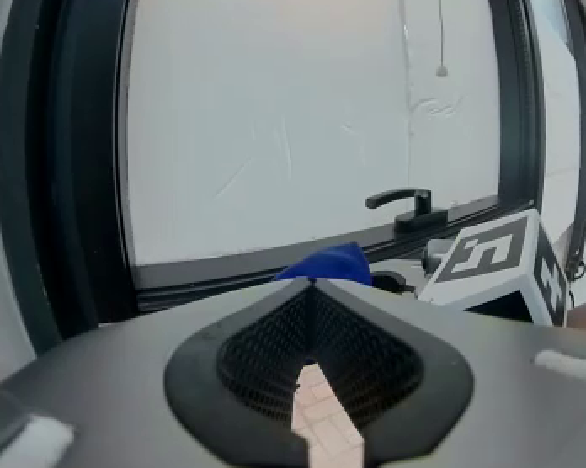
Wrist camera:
Out of pixel (497, 194) and pixel (213, 263), closest to the camera is pixel (213, 263).
Between pixel (278, 152) and pixel (509, 111), the one more in the foreground is pixel (278, 152).
Pixel (169, 334) has a depth from the camera of 7.8 cm.
Weighing pixel (329, 319) against pixel (403, 182) for camera distance, the nearer is pixel (329, 319).
